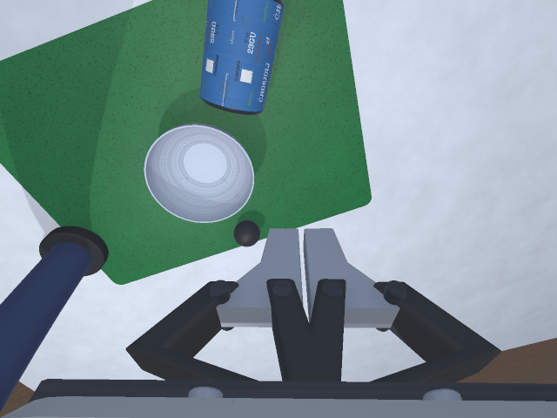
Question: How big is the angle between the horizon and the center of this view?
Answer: approximately 58°

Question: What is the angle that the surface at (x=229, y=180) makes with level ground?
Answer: approximately 35°

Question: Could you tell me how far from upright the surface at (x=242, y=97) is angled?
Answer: approximately 75°

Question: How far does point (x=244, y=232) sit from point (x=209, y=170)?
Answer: approximately 10.5 cm

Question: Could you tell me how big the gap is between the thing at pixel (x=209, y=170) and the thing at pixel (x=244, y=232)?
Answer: approximately 4.1 cm

